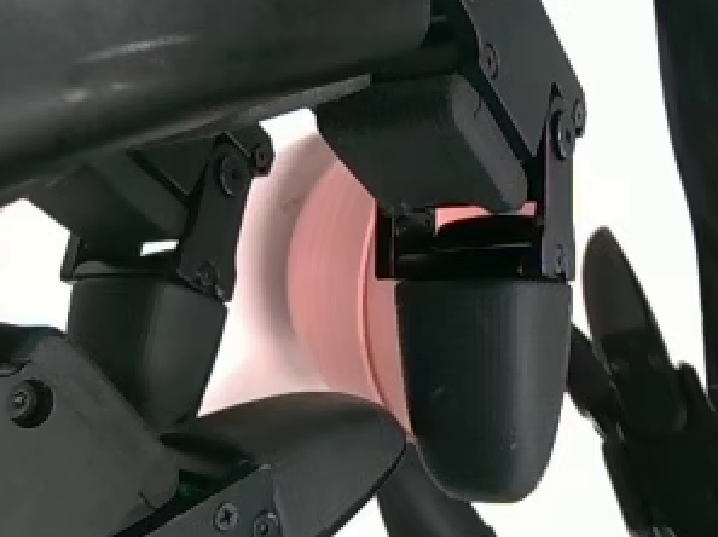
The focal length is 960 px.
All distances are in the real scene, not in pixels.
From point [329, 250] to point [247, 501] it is 20.1 centimeters.
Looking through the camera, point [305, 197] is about 33.5 centimeters away.
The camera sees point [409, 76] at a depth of 11.5 centimeters.
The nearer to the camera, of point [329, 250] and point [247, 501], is point [247, 501].
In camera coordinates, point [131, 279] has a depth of 11.7 centimeters.
